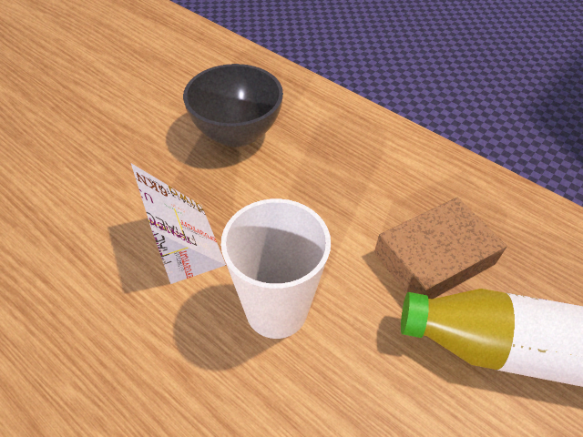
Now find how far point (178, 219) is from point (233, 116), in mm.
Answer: 171 mm.
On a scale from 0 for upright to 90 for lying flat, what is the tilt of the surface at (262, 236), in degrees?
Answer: 7 degrees.
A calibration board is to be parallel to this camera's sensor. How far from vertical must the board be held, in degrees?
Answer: 52 degrees.
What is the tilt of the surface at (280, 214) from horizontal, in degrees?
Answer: 83 degrees.
